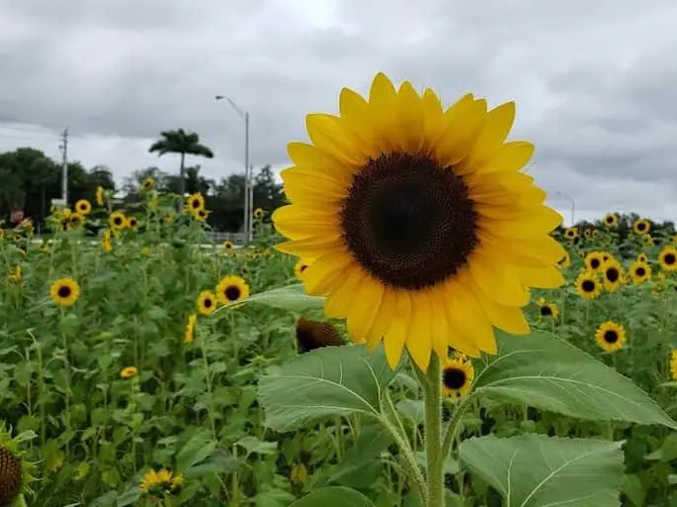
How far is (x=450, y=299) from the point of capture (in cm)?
111

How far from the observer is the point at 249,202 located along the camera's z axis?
25849 mm

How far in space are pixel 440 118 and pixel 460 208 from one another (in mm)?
133

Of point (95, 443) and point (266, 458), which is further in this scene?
point (95, 443)

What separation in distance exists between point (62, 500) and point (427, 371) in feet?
7.42

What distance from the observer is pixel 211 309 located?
169 inches

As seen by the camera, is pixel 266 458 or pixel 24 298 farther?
pixel 24 298

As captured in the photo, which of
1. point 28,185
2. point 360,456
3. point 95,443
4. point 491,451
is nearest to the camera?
point 491,451

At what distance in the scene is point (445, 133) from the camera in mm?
1078

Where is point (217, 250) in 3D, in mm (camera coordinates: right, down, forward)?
(-1386, -40, 9368)

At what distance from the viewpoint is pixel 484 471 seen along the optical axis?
125 centimetres

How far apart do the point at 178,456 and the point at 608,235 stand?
8.26 meters

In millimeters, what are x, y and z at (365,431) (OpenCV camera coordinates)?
(54, 361, 1649)

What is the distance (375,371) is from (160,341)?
3612 millimetres

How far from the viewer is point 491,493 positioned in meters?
3.18

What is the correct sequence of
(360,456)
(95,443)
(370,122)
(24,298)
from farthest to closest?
(24,298), (95,443), (360,456), (370,122)

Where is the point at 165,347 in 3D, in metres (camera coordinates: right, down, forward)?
(-0.93, 0.50, 4.39)

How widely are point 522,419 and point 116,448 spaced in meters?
1.81

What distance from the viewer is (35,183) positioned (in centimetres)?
6004

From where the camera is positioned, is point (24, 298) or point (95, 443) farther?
point (24, 298)

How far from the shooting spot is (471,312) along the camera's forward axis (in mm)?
1087

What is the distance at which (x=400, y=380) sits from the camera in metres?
1.68

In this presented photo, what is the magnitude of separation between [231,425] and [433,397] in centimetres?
182
